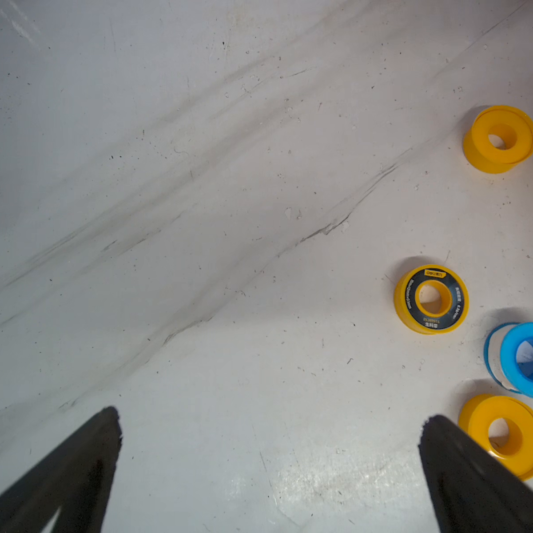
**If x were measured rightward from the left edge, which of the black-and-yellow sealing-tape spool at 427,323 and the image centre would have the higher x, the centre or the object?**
the object

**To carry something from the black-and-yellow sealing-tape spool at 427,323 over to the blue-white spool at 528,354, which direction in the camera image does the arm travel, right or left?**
right

